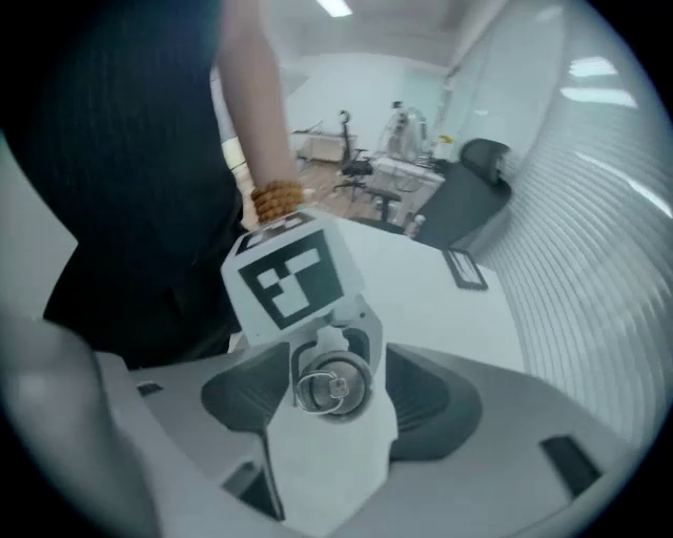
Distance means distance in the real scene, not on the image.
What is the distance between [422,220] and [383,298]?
76.7 cm

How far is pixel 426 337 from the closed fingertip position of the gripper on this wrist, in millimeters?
251

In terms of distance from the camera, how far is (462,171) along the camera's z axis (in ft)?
1.98

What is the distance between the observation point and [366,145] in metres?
3.02

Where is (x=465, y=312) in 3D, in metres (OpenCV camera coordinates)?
(0.299, 0.104, 0.302)

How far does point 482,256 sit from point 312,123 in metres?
4.19

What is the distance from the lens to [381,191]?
94.3cm

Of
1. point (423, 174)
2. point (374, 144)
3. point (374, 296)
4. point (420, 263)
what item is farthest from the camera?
point (374, 144)

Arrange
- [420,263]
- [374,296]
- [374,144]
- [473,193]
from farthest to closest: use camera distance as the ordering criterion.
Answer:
[374,144]
[473,193]
[420,263]
[374,296]

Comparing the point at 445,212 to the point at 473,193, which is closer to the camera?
the point at 473,193

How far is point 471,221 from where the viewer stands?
1.661 ft

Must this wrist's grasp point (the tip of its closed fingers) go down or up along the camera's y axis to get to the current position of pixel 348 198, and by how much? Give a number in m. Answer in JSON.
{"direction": "up", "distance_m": 1.199}

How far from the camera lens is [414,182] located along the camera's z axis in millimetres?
1002

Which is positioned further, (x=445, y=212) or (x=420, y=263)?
(x=445, y=212)

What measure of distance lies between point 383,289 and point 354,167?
2.38 metres

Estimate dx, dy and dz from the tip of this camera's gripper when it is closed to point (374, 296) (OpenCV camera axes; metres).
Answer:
(0.086, 0.008, 0.216)

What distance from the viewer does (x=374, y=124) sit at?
8.640 feet

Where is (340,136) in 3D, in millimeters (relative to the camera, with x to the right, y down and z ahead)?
(66, -2629, 2614)

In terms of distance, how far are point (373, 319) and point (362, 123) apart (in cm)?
410.6

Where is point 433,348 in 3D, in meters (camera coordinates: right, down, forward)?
(0.180, 0.150, 0.249)

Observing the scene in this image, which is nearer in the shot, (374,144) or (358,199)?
(358,199)

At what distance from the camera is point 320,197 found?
2.42m

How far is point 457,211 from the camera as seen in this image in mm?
593

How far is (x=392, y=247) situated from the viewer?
43.5 centimetres

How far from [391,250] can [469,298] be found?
24.3 centimetres

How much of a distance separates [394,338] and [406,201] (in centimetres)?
121.4

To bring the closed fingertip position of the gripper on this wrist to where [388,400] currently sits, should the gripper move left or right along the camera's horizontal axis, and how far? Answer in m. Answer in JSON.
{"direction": "right", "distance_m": 0.085}
